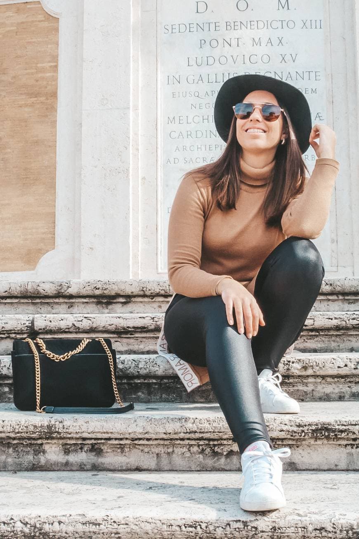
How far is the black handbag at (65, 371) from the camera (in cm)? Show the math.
Edges: (13, 402), (133, 403)
Real size ≈ 29.9 cm
Size in pixels = √((133 − 13)² + (403 − 402)²) = 120 px
Focal length ≈ 1100 px
Depth = focal length × real size ÷ size in pixels = 1100 × 29.9 ÷ 120 = 274.1 cm
